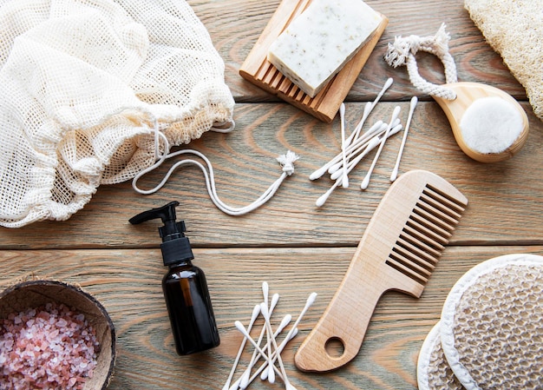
<question>Where along the depth axis is the black pump dispenser at 183,285, counting from the camera? Measure in cm.</question>
<answer>62.0</answer>
<question>What's the depth to the pile of cotton swabs at 363,146? Measure in cm.</question>
<answer>67.5</answer>
<question>So how far away from us is the pump nozzle in this picture? Measure in cm.</question>
<answer>62.4</answer>
<question>depth from camera for the white cotton drawstring cord at 210,175
Measure in cm.</question>
<answer>66.9</answer>
<question>What is the direct line distance between the black pump dispenser at 183,285 and the wooden comb at 386,262? Measure in cm.</question>
<answer>17.1</answer>
